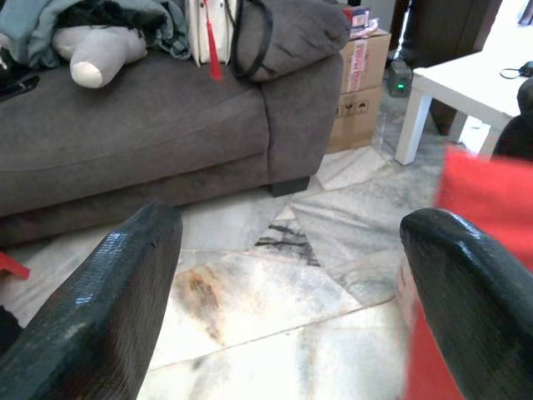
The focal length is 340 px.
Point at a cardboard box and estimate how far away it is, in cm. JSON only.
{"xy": [363, 54], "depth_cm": 107.9}
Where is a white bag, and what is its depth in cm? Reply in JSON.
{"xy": [196, 12], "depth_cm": 83.6}
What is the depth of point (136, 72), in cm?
86.2
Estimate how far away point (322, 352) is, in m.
0.775
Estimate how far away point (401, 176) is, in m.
1.177
